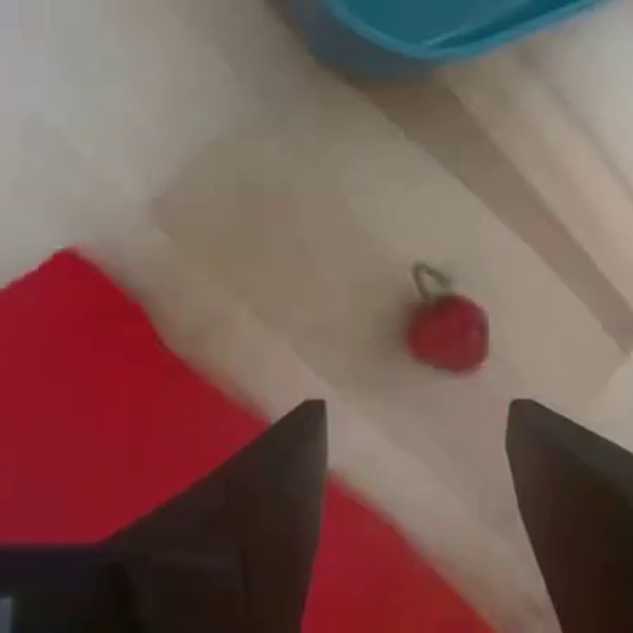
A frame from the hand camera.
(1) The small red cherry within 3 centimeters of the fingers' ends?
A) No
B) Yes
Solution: A
